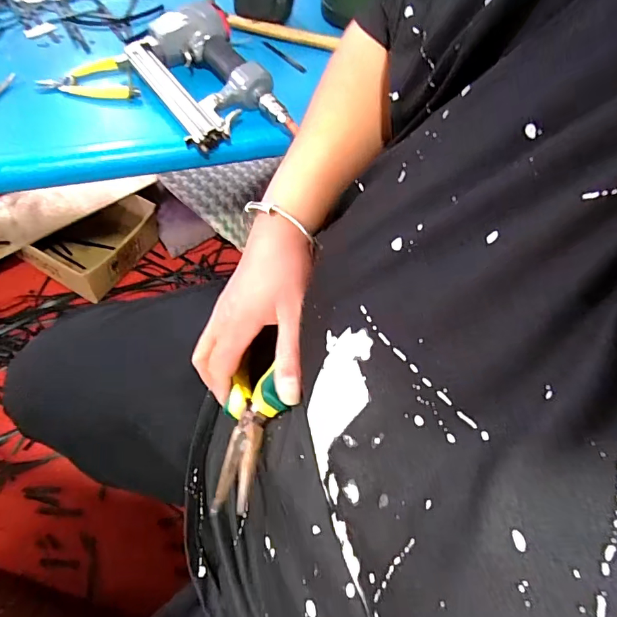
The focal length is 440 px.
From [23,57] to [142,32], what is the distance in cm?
18.8

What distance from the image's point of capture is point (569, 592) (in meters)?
0.148

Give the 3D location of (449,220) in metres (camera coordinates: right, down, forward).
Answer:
(0.058, -0.038, 0.189)

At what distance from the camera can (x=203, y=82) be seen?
60.4cm

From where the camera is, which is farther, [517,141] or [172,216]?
[172,216]

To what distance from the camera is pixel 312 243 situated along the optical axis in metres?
0.318

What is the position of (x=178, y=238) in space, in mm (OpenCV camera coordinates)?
(-311, -169, 994)

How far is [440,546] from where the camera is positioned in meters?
0.176

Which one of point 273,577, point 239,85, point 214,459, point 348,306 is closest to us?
point 348,306

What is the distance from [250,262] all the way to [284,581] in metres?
0.202

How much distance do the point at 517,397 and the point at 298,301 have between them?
15.4 centimetres

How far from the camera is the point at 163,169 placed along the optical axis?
1.687 ft

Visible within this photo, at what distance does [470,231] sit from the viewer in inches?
7.25

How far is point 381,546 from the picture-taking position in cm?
19.7

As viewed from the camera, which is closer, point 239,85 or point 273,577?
point 273,577

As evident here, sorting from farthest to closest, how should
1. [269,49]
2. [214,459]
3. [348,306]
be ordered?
[269,49], [214,459], [348,306]

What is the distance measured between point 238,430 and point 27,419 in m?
0.235

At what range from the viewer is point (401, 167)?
0.237 meters

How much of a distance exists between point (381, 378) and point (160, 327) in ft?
0.936

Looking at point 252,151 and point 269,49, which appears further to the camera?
point 269,49

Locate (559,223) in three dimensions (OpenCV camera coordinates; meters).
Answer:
(0.085, -0.031, 0.161)

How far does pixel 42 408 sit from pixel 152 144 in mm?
322

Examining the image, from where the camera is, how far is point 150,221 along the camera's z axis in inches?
36.72
